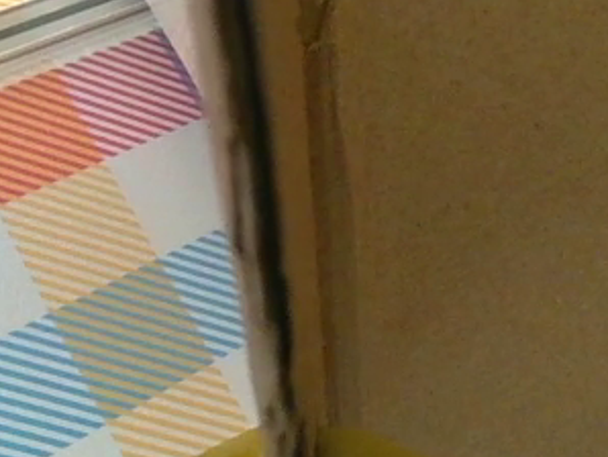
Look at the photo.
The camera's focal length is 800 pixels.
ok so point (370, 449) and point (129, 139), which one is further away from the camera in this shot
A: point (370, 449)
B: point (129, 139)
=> B
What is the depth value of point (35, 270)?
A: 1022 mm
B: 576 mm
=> B
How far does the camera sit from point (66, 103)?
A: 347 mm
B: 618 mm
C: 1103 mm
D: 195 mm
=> B
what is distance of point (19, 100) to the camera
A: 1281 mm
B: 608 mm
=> B
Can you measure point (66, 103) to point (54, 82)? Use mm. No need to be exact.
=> 19 mm
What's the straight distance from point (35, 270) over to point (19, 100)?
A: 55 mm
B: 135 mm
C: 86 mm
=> B
